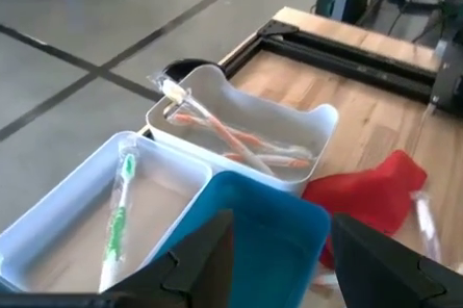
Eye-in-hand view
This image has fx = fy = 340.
(1) From the middle of the image, which direction, right or left, should a sideways sweep go so that it meets the green toothbrush at column 118, row 217 on its way to the border?
Solution: left
(2) Where should a highlight box go to cover the green toothbrush at column 118, row 217, left or right?
Solution: left
